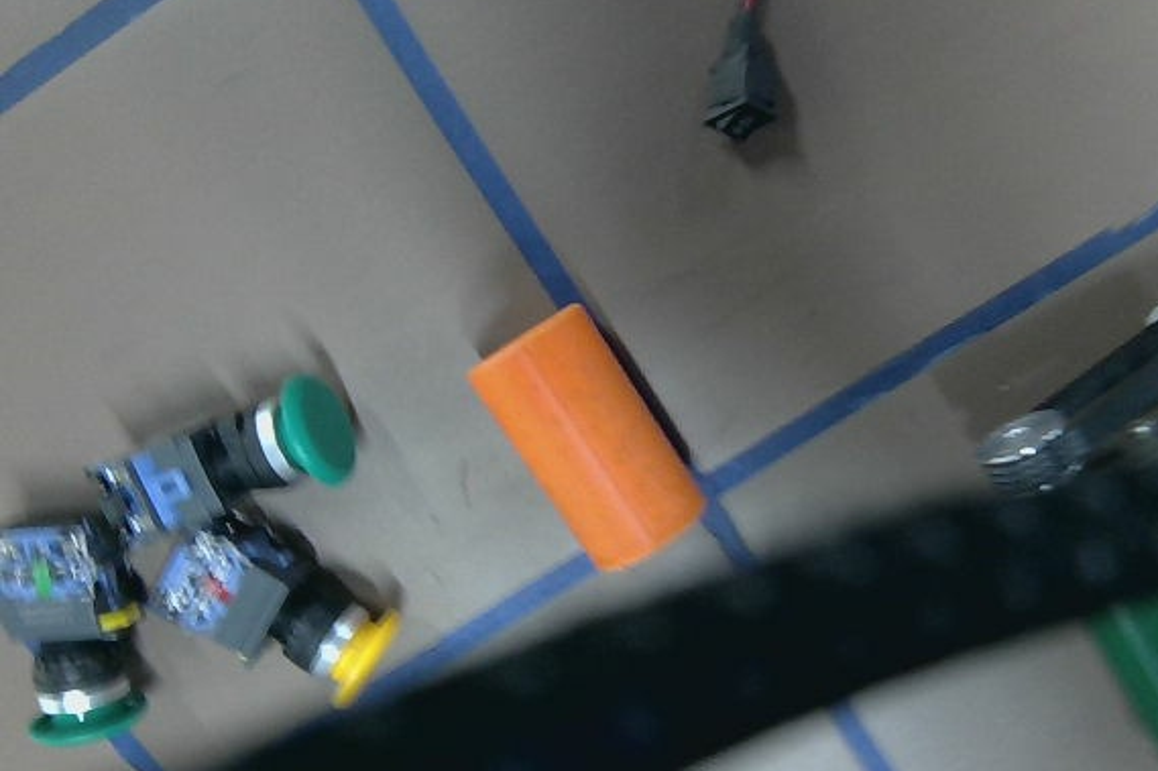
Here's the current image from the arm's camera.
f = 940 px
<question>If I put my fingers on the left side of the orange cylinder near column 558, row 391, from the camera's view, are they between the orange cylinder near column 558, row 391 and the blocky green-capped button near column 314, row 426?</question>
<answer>yes</answer>
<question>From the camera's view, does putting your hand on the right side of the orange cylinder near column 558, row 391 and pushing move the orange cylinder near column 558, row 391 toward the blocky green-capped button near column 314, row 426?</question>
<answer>yes</answer>
